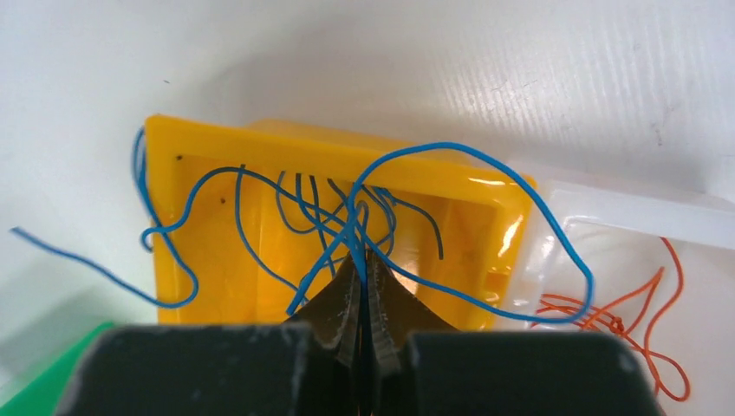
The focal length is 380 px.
Input: For this image, is point (439, 246) less than 26 cm away from the camera? Answer in JSON.
Output: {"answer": true}
Input: How far from point (610, 250) is point (328, 98)? Report lengths in cm. Answer in JSON.
Output: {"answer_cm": 16.5}
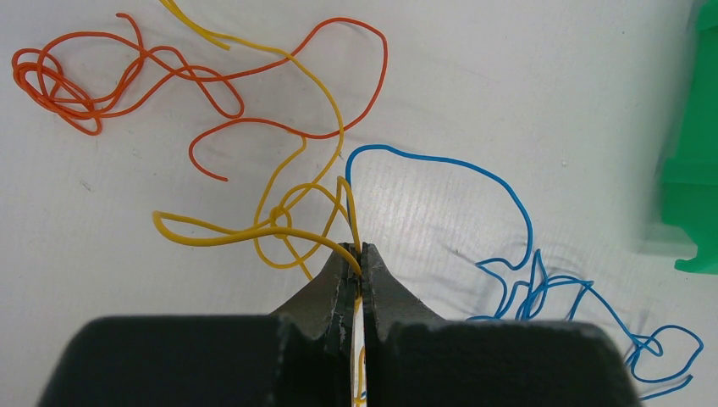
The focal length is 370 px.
Input: For this image, is point (135, 106) less than 10 cm away from the camera? Answer in JSON.
Output: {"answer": false}
Input: How far from point (640, 34) is point (135, 106)? Report lengths in cm. Answer in JSON.
Output: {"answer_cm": 28.6}
